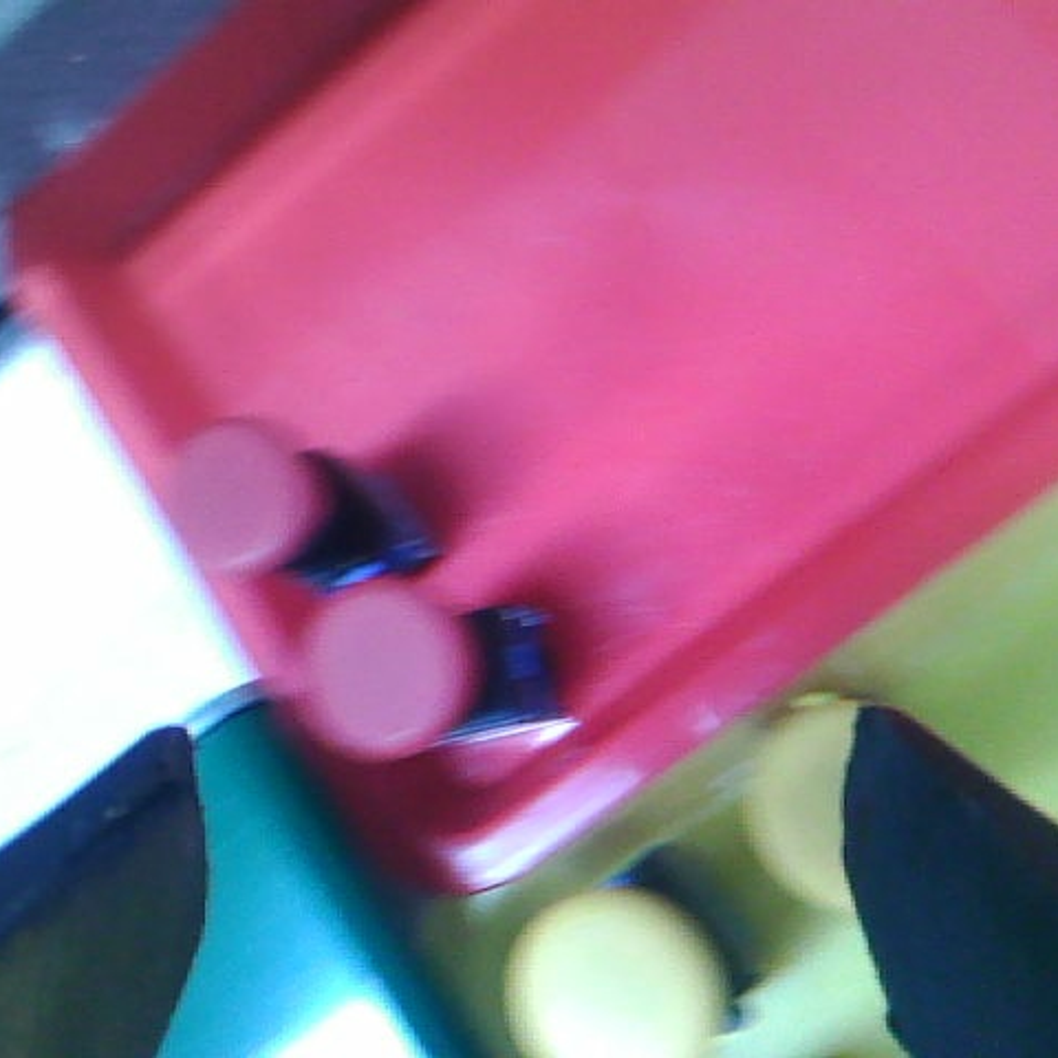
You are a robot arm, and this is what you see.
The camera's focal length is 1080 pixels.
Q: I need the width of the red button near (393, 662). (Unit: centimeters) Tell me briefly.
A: Looks like 3.7 centimeters.
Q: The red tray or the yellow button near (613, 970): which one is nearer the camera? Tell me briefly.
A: Should be the yellow button.
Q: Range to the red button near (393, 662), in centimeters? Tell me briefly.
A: 22.3 centimeters from the camera.
